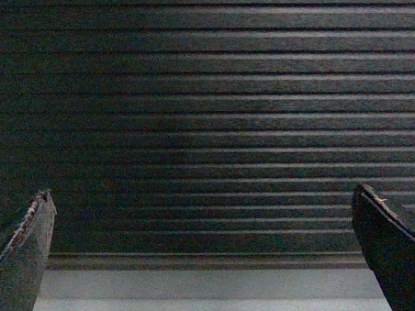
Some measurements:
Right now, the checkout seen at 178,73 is 0.29 m from the gripper tips.
